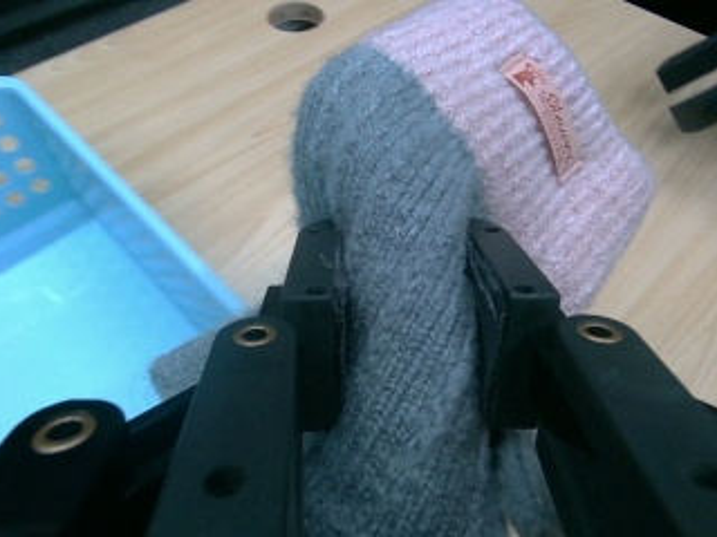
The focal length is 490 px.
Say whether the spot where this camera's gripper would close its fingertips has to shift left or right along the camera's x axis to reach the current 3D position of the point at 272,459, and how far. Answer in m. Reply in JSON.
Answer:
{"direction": "left", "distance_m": 0.016}

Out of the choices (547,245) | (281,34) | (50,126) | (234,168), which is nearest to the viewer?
(547,245)

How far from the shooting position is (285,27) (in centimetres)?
43.6

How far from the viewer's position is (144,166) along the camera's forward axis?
0.33m

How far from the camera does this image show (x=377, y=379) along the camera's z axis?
0.09 meters

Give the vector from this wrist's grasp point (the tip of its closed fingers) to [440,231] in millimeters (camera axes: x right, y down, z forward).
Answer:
(8, -2, -18)

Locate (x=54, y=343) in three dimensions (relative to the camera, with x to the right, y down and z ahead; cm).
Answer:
(-15.9, 3.9, 25.6)

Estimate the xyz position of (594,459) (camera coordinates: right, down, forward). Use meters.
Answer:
(0.029, 0.024, 0.059)

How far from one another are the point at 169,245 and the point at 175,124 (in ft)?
0.64

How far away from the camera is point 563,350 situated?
2.79 inches

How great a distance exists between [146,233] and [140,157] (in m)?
0.15

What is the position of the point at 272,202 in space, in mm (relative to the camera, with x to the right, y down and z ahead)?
(-55, -42, 314)

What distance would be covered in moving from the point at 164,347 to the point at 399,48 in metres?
0.21

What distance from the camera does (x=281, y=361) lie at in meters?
0.07

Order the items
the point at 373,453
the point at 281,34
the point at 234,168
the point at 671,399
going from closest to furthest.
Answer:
the point at 671,399 → the point at 373,453 → the point at 234,168 → the point at 281,34

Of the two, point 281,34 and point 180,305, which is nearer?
point 180,305

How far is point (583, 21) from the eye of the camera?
446mm

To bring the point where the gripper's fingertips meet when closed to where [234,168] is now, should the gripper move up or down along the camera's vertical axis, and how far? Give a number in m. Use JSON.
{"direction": "up", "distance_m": 0.063}

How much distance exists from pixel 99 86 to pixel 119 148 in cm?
7.7

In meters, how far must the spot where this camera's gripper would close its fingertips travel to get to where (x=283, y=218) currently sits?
0.21

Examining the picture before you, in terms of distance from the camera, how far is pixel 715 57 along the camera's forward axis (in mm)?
327

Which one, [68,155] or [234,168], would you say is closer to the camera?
[68,155]

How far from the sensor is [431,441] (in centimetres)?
8.3

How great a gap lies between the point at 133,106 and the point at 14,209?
0.403 ft

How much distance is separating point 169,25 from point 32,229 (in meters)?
0.23

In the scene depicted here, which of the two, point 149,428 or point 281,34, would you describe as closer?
point 149,428

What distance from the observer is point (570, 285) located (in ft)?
0.39
